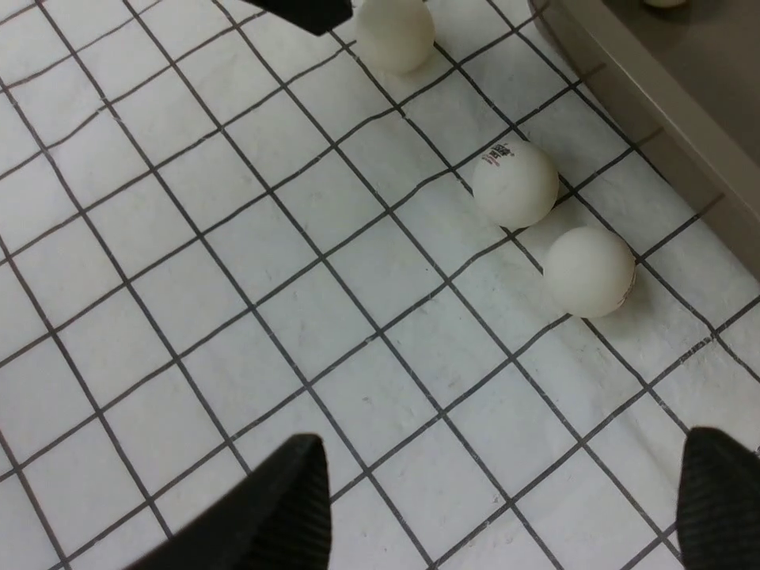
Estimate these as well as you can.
Q1. I'd like to know the width of the plain ball located at [587, 262].
A1. 3.9 centimeters

Q2. For this image, determine the depth of the plain ball located at [587, 262].
A2. 30.3 centimeters

